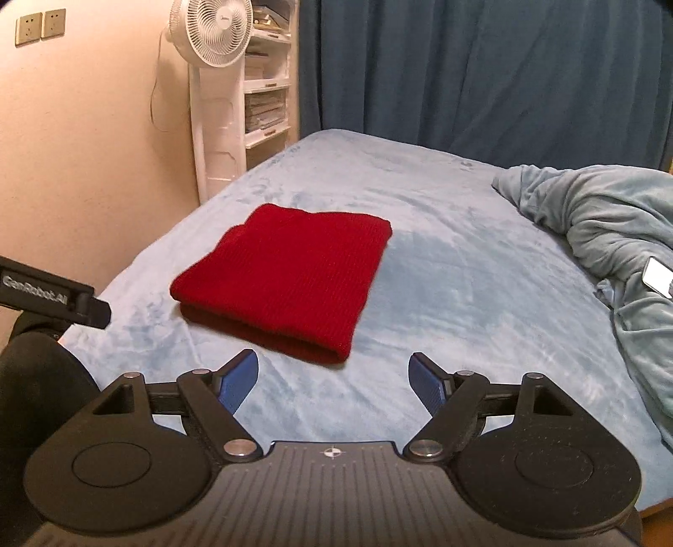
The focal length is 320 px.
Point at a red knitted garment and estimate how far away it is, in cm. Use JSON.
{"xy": [286, 274], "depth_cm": 43.4}
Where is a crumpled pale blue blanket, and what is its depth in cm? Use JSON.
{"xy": [597, 236], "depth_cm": 59.4}
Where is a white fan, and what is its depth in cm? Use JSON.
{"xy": [210, 63], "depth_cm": 72.3}
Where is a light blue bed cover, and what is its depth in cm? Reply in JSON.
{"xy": [442, 286], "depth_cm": 55.6}
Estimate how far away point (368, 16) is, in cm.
103.9
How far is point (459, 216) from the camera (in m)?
0.81
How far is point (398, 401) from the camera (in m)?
0.37
